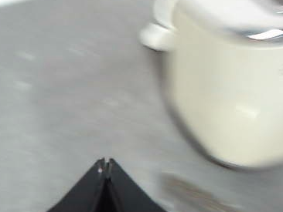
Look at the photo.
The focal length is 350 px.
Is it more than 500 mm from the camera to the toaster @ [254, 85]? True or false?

false

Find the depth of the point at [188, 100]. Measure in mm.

approx. 365 mm

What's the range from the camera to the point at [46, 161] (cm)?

approx. 40.3 cm

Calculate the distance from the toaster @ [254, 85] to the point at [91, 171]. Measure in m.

approx. 0.207 m

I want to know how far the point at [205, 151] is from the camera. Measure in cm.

approx. 40.9 cm

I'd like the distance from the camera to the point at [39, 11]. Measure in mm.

approx. 631 mm

